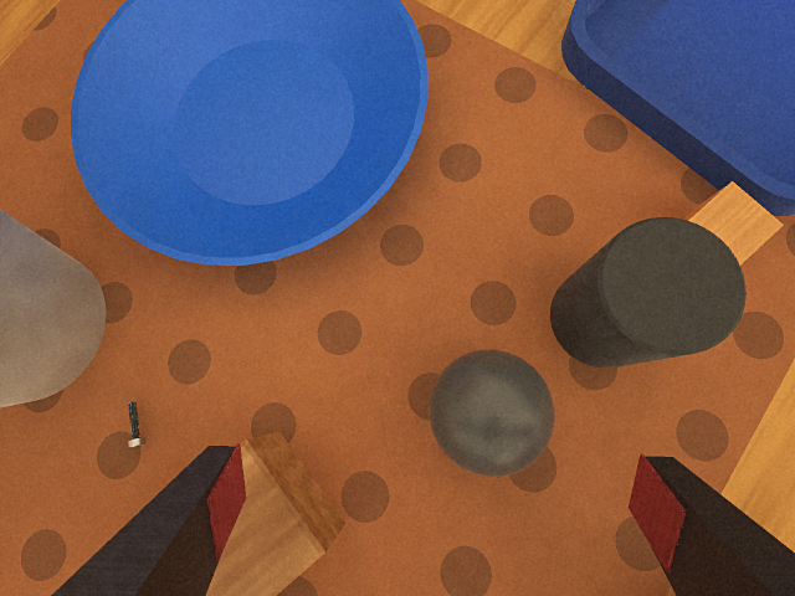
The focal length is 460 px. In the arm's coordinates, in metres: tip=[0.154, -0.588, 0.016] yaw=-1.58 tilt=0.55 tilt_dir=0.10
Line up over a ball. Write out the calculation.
Ball: pixel (491, 412)
Going straight down, the gripper lands at: (436, 455)
Error right in the image ≈ 0.016 m
Error up in the image ≈ 0.017 m
Image right, in the arm's axes = (cos(yaw), sin(yaw)) = (cos(-1.58), sin(-1.58)) = (-0.009, -1.000)
Image up, in the arm's axes = (-sin(yaw), cos(yaw)) = (1.000, -0.009)
Move = error right * image right + error up * image up = 0.016 * (-0.009, -1.000) + 0.017 * (1.000, -0.009) = (0.017, -0.016) m
Target = tip + move = (0.154, -0.588) + (0.017, -0.016) = (0.171, -0.604) m
Length of the move = sqrt(0.017^2 + (-0.016)^2) = 0.023 m
Lined up before the move (within 0.02 m)? 0.023 >= 0.02, so no
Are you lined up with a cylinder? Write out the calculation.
Cylinder: pixel (650, 296)
Going straight down, the gripper lands at: (436, 455)
Error right in the image ≈ 0.056 m
Error up in the image ≈ 0.048 m
Image right, in the arm's axes = (cos(yaw), sin(yaw)) = (cos(-1.58), sin(-1.58)) = (-0.009, -1.000)
Image up, in the arm's axes = (-sin(yaw), cos(yaw)) = (1.000, -0.009)
Move = error right * image right + error up * image up = 0.056 * (-0.009, -1.000) + 0.048 * (1.000, -0.009) = (0.047, -0.056) m
Target = tip + move = (0.154, -0.588) + (0.047, -0.056) = (0.201, -0.644) m
Length of the move = sqrt(0.047^2 + (-0.056)^2) = 0.073 m
Lined up (within 0.02 m)? 0.073 >= 0.02, so no
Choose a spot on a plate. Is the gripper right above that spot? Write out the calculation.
Plate: pixel (246, 121)
Going straight down, the gripper lands at: (436, 455)
Error right in the image ≈ -0.081 m
Error up in the image ≈ 0.134 m
Image right, in the arm's axes = (cos(yaw), sin(yaw)) = (cos(-1.58), sin(-1.58)) = (-0.009, -1.000)
Image up, in the arm's axes = (-sin(yaw), cos(yaw)) = (1.000, -0.009)
Move = error right * image right + error up * image up = -0.081 * (-0.009, -1.000) + 0.134 * (1.000, -0.009) = (0.135, 0.080) m
Target = tip + move = (0.154, -0.588) + (0.135, 0.080) = (0.289, -0.508) m
Length of the move = sqrt(0.135^2 + 0.080^2) = 0.157 m
Lined up (within 0.02 m)? 0.157 >= 0.02, so no
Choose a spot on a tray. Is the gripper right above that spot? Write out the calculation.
Tray: pixel (702, 76)
Going straight down, the gripper lands at: (436, 455)
Error right in the image ≈ 0.107 m
Error up in the image ≈ 0.151 m
Image right, in the arm's axes = (cos(yaw), sin(yaw)) = (cos(-1.58), sin(-1.58)) = (-0.009, -1.000)
Image up, in the arm's axes = (-sin(yaw), cos(yaw)) = (1.000, -0.009)
Move = error right * image right + error up * image up = 0.107 * (-0.009, -1.000) + 0.151 * (1.000, -0.009) = (0.150, -0.108) m
Target = tip + move = (0.154, -0.588) + (0.150, -0.108) = (0.304, -0.696) m
Length of the move = sqrt(0.150^2 + (-0.108)^2) = 0.185 m
Lined up (within 0.02 m)? 0.185 >= 0.02, so no
